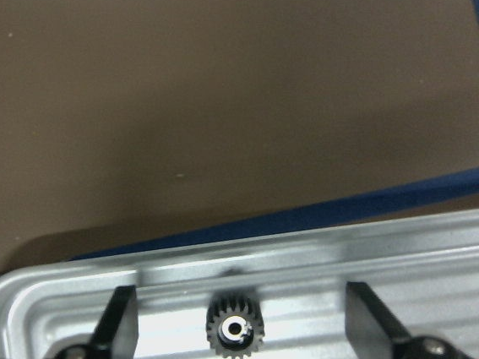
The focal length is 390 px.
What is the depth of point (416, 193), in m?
0.158
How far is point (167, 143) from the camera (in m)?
0.162
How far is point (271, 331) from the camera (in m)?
0.157
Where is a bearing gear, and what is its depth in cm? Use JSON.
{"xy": [236, 329], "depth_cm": 15.3}
